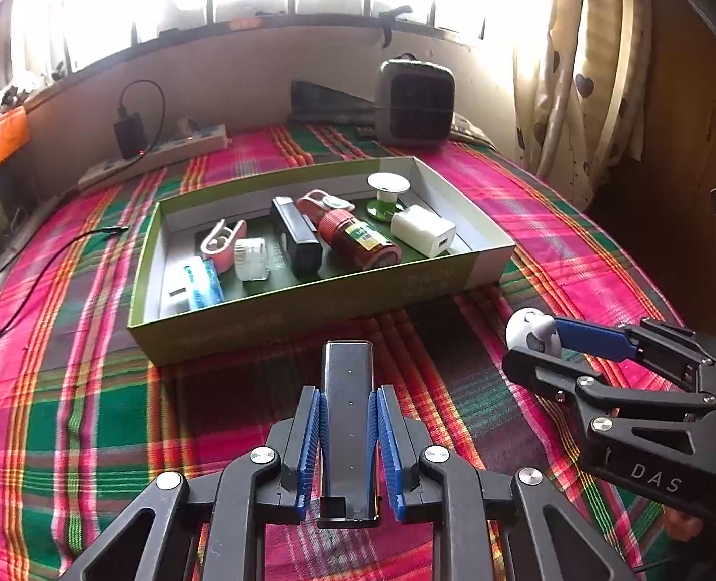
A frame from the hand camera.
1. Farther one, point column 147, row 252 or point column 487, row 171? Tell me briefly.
point column 487, row 171
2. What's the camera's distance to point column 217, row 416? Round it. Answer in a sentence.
I'd estimate 5 inches.
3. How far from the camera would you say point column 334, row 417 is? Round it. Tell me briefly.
4 inches from the camera.
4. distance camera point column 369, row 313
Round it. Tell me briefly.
7 inches or so.
